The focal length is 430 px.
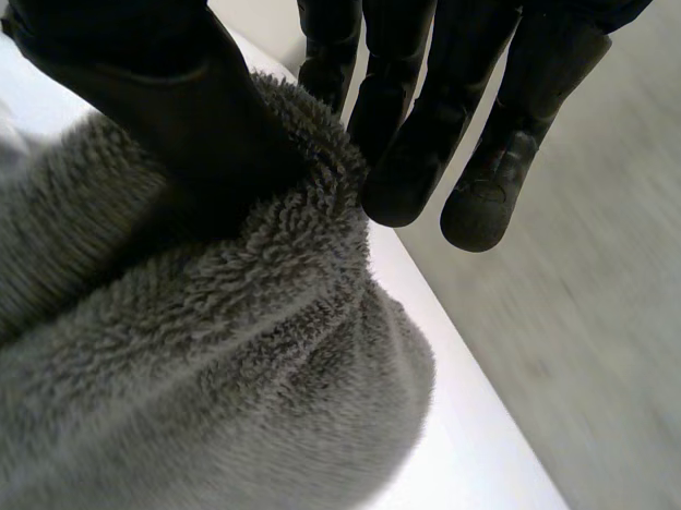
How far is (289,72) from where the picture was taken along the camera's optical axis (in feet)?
3.018

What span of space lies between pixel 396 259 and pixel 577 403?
317 millimetres

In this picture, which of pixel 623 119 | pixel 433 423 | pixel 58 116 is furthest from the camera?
pixel 623 119

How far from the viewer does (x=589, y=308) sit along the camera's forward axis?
0.583 metres

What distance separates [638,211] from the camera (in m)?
0.561

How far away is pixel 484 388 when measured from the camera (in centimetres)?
59.9

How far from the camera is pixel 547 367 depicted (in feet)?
1.987

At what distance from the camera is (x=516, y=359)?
0.628 meters

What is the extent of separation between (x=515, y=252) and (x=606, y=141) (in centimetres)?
19.3

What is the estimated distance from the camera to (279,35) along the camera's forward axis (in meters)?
0.901

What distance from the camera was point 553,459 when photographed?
591mm

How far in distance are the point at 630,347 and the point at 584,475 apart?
18.3 cm

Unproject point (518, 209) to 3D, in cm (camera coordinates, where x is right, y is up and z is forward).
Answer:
(26.7, 6.8, 64.4)

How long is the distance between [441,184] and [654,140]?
28.9cm

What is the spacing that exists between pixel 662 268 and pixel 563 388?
20.1 centimetres

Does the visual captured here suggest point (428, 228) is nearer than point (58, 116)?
No

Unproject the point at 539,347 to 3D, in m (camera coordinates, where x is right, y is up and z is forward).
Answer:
(0.283, -0.131, 0.613)

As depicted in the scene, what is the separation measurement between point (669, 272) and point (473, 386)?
0.931ft

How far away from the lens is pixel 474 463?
1.462 feet

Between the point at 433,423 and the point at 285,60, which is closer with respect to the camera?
the point at 433,423

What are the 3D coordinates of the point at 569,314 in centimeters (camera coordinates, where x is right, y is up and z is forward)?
(31.7, -8.2, 59.7)

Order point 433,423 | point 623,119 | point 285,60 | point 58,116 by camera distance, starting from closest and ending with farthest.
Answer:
point 58,116 → point 433,423 → point 623,119 → point 285,60

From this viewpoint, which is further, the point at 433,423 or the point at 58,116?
the point at 433,423
